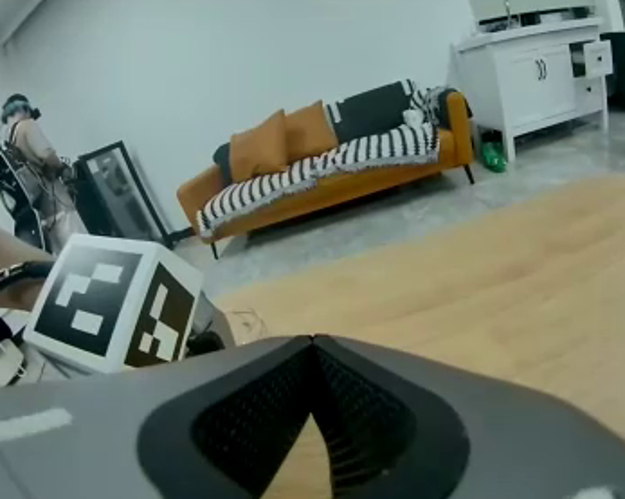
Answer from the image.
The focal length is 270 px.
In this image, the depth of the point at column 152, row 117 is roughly 1.69 metres.
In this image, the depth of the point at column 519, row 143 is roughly 1.40 metres.
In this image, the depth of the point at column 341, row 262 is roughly 0.44 metres.
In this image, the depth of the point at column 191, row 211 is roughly 1.42 metres.
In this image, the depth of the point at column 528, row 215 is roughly 0.35 metres.
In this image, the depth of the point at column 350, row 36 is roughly 1.35 metres.
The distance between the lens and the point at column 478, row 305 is 0.29 metres.
